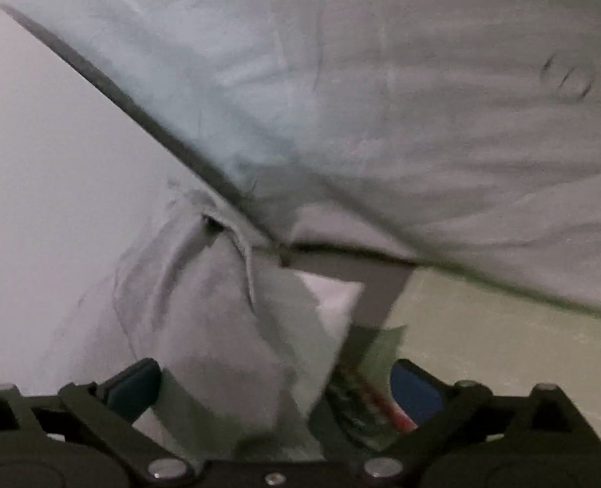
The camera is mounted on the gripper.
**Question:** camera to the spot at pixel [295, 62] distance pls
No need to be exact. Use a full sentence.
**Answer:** Looking through the camera, the spot at pixel [295, 62] is about 17 centimeters away.

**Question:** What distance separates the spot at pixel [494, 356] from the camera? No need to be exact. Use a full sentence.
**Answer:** The camera sees the spot at pixel [494, 356] at a depth of 20 centimeters.

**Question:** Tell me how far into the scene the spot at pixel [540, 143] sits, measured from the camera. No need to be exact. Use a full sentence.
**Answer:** Measured from the camera, the spot at pixel [540, 143] is 13 centimeters away.

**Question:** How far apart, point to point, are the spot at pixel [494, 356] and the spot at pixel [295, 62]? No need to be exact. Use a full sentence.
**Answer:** Measured in 3D, the distance from the spot at pixel [494, 356] to the spot at pixel [295, 62] is 20 centimeters.

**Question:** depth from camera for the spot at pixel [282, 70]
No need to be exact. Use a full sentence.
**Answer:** The distance between the lens and the spot at pixel [282, 70] is 18 centimeters.

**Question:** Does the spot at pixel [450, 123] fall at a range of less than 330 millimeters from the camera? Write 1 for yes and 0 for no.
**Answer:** 1

